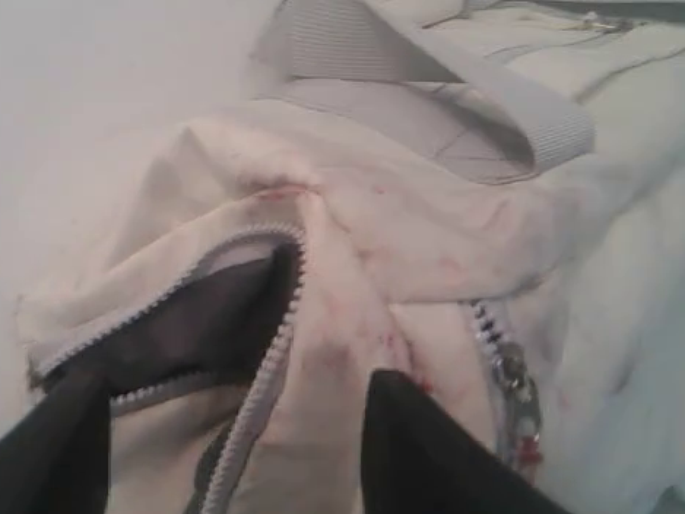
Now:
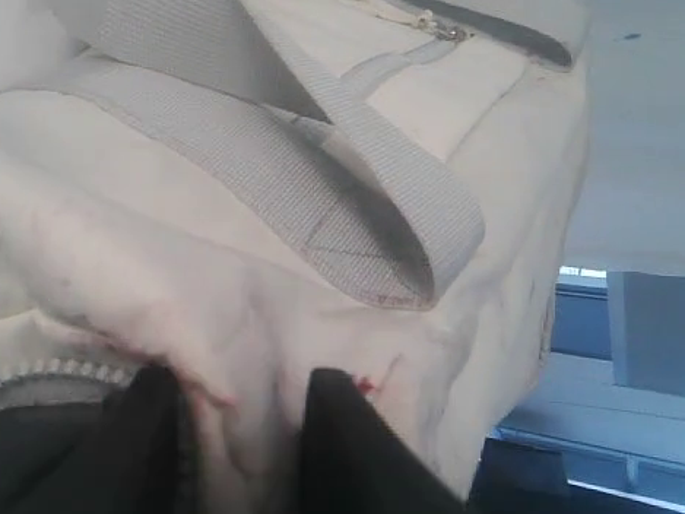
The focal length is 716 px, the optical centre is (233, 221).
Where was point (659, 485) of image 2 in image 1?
out of view
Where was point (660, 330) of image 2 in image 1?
out of view
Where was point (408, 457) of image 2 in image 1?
on the gripper
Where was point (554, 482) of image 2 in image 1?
out of view
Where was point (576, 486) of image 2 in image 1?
out of view
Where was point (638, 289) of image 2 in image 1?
out of view
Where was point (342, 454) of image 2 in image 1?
on the gripper
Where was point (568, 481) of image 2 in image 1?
out of view
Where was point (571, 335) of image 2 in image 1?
out of view
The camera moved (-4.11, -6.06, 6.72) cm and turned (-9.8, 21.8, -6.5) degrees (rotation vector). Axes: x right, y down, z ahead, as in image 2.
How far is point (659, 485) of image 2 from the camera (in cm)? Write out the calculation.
In image 1: out of view, so can't triangulate
Depth ≈ 321.5 cm
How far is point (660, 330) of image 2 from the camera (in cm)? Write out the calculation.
In image 1: out of view, so can't triangulate
Depth ≈ 180.9 cm
